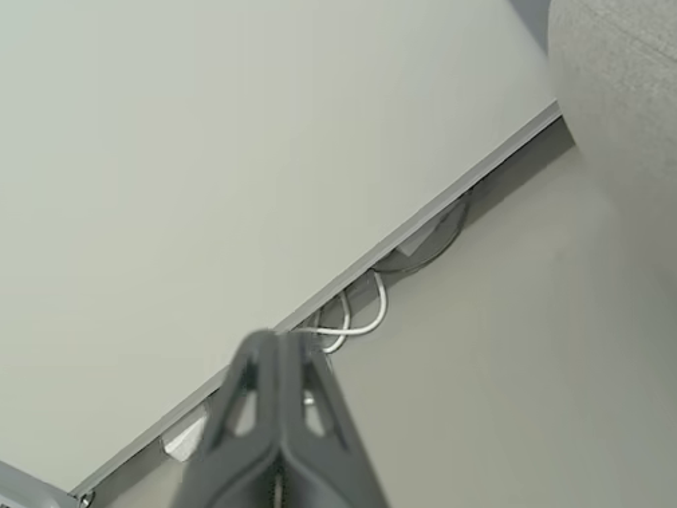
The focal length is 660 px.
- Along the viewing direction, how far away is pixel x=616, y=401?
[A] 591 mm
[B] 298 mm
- [A]
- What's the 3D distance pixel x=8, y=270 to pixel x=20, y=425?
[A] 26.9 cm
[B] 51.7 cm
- [A]
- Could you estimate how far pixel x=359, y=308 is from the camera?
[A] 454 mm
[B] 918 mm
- [B]
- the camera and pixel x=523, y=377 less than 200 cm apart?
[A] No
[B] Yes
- [B]
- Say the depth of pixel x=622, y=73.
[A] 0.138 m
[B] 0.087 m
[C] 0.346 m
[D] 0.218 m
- [C]
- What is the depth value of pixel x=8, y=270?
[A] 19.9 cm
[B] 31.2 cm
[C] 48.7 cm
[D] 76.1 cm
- [D]
